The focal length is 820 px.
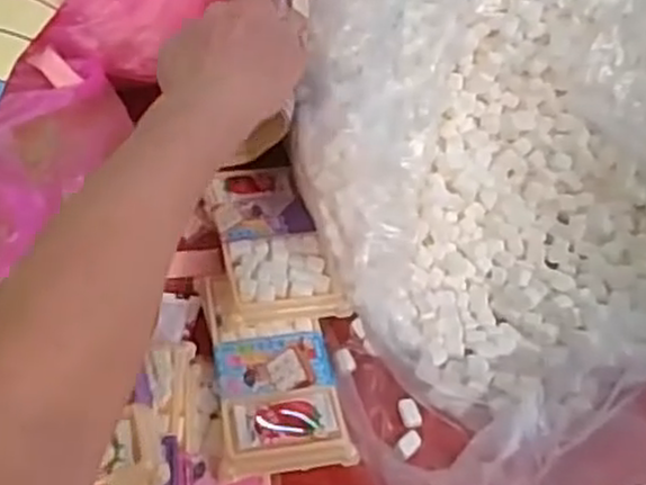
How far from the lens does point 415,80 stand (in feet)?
1.827

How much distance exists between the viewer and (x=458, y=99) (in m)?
0.590

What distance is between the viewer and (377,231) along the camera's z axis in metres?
0.518

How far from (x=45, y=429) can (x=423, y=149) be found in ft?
1.097

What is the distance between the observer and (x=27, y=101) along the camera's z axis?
1.638 ft

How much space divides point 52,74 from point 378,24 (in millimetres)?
231

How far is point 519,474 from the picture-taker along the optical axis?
0.495 meters

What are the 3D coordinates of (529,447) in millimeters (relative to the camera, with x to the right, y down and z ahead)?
(114, 112, 493)

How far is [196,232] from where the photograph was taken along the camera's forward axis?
0.581m

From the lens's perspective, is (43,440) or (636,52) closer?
(43,440)

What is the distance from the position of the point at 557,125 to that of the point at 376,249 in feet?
0.580

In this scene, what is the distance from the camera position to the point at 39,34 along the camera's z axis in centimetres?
54.0

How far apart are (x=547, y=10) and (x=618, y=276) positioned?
0.623 feet

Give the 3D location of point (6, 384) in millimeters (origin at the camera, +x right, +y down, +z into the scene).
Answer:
(-112, 50, 288)

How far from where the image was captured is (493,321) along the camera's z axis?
556 mm

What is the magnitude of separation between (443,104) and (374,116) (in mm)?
73

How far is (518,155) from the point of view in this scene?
0.598m

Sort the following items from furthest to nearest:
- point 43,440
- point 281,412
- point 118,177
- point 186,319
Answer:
1. point 186,319
2. point 281,412
3. point 118,177
4. point 43,440

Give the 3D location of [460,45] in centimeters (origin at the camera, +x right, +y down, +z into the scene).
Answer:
(9.7, -14.0, 57.9)

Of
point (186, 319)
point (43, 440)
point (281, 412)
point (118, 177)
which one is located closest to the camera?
point (43, 440)

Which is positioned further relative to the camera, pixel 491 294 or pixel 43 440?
pixel 491 294

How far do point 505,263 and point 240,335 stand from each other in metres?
0.185

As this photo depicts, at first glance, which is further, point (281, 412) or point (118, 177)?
point (281, 412)
